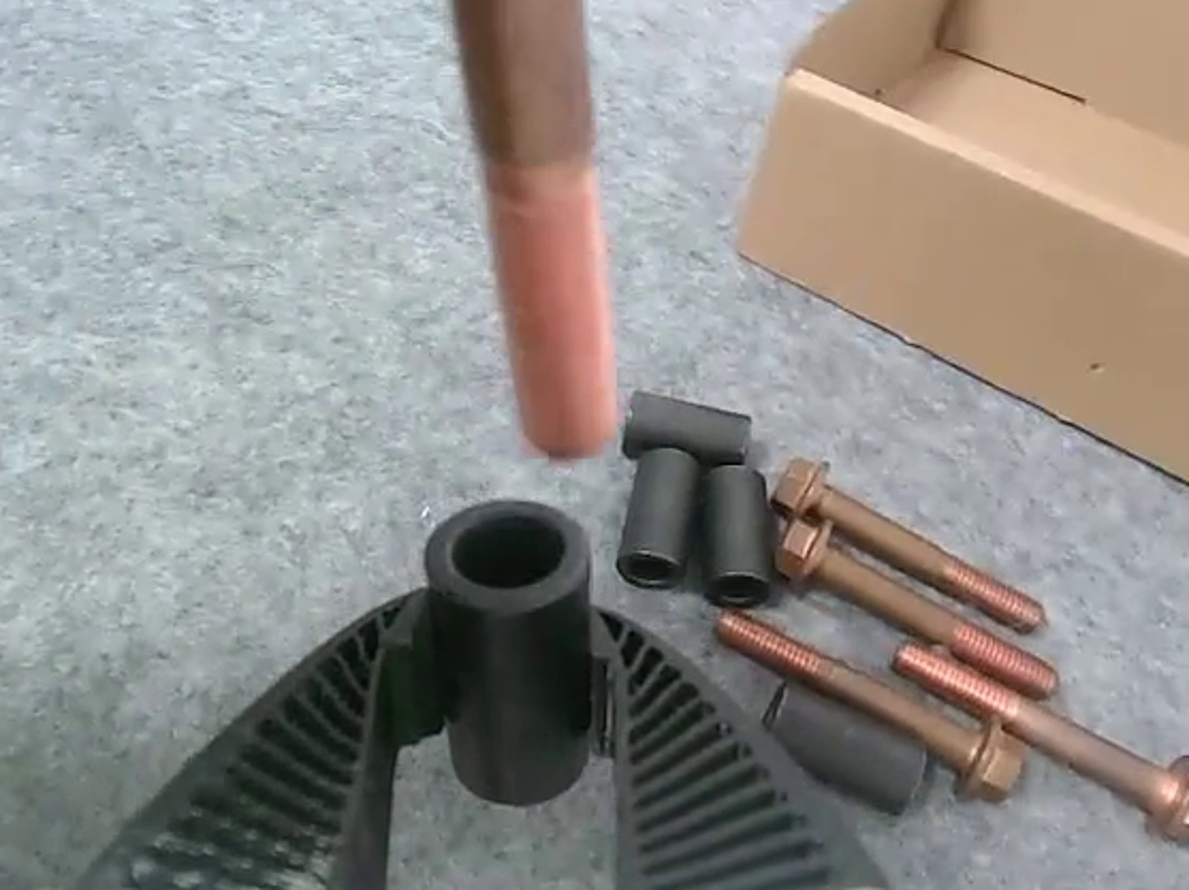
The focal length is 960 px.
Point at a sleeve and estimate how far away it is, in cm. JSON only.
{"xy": [504, 694], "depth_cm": 11.8}
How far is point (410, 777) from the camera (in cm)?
21.7
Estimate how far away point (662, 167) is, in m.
0.359
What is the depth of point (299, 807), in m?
0.089
